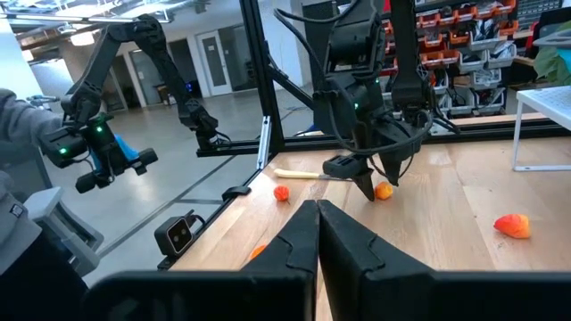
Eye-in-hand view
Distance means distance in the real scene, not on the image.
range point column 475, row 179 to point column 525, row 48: 2056 mm
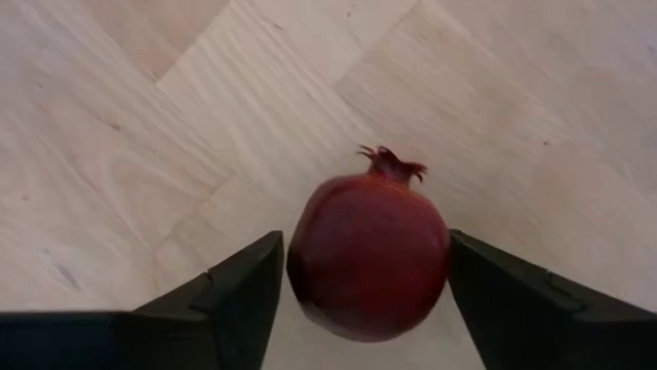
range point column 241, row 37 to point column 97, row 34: 60 mm
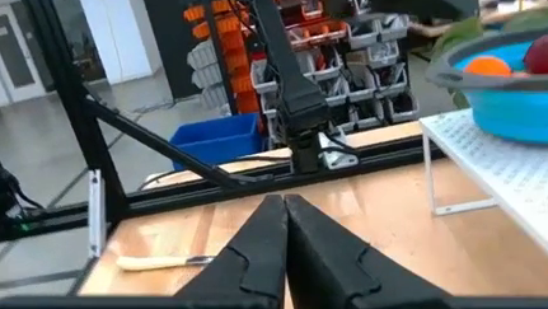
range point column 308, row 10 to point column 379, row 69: 501 mm
